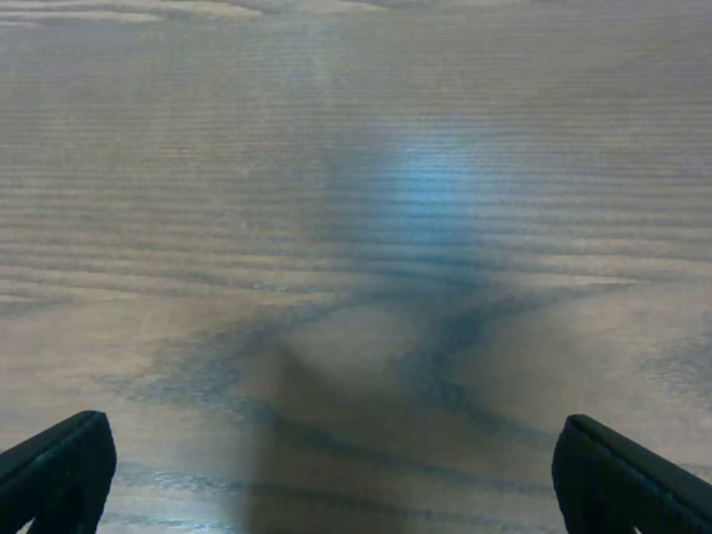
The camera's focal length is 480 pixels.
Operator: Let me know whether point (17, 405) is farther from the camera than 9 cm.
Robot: Yes
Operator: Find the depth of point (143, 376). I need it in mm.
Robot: Approx. 195 mm
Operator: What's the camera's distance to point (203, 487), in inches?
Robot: Approx. 7.0 in
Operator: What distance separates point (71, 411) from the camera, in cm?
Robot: Approx. 18.9 cm
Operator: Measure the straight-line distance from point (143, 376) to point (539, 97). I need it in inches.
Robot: Approx. 9.3 in
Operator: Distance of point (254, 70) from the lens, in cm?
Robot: Approx. 26.5 cm
